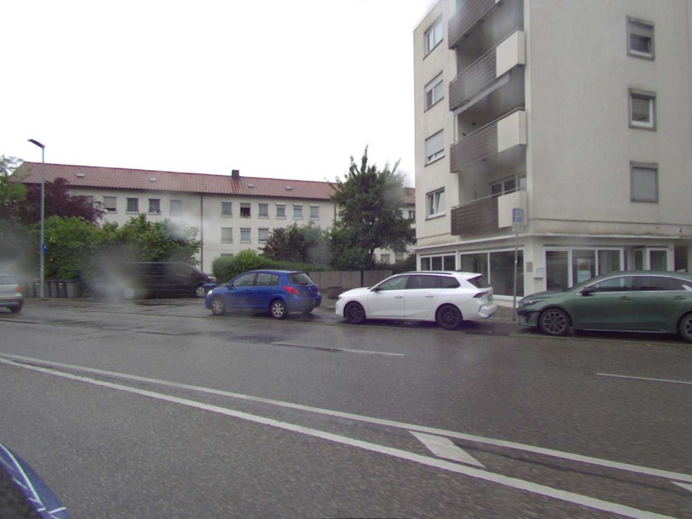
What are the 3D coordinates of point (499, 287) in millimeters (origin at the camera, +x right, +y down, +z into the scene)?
(4556, 811, 12624)

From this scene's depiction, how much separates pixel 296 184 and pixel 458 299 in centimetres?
4323

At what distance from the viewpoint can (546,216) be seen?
14.7m

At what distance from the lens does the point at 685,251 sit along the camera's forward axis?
59.1 feet

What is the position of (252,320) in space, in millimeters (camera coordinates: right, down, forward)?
(-2996, 1900, 14010)

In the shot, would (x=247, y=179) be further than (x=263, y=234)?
Yes

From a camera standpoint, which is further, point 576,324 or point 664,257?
point 664,257

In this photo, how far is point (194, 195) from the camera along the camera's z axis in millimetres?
44134

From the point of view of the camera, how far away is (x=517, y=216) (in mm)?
14805

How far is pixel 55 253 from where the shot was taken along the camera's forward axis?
84.3 ft

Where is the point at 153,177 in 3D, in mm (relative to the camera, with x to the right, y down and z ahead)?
(-20236, -8390, 46391)

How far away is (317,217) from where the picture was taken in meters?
48.8

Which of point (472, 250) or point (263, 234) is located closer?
point (472, 250)

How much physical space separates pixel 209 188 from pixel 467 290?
4026cm

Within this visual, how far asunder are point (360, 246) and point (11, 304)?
61.2 feet

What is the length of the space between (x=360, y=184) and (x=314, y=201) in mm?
19006

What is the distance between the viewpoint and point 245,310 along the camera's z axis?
1437 centimetres

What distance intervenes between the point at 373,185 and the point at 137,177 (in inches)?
1116

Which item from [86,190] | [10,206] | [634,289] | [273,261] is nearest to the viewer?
[634,289]

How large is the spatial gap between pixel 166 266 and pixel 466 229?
15827 mm

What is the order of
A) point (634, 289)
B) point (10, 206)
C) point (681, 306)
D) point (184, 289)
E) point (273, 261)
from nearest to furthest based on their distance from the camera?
1. point (681, 306)
2. point (634, 289)
3. point (184, 289)
4. point (273, 261)
5. point (10, 206)

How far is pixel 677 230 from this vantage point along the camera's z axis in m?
16.6

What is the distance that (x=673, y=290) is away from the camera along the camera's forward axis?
28.1 ft
